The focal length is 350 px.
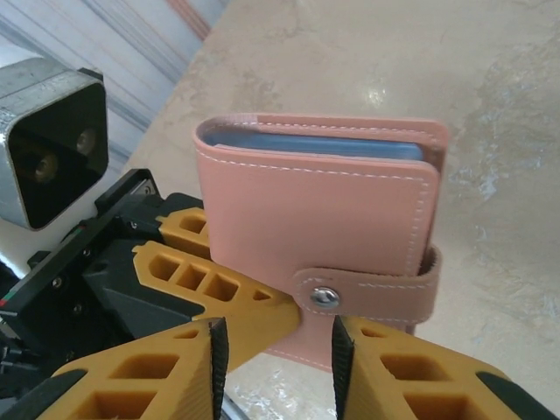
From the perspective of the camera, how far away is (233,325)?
120mm

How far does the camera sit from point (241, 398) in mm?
351

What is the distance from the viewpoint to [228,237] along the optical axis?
0.121 m

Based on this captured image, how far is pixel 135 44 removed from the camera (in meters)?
0.616

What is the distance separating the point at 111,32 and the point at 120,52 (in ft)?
0.109

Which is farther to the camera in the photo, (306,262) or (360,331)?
(306,262)

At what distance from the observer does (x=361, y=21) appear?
0.459 metres

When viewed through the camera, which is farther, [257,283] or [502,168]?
[502,168]

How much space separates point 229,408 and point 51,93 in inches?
13.68

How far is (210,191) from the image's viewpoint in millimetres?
110

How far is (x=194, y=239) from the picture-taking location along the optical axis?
0.141 meters

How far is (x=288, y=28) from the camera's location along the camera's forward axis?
0.531 meters

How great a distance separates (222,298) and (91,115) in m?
0.081

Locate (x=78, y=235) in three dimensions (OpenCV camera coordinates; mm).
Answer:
(-82, 11, 140)

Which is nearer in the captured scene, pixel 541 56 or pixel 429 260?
pixel 429 260

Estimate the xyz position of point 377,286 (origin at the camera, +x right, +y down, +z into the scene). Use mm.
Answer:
(31, 24, 106)

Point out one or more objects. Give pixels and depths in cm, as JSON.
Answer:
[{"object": "card holder", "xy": [315, 227], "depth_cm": 10.2}, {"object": "blue credit cards", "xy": [306, 145], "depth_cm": 10.5}]
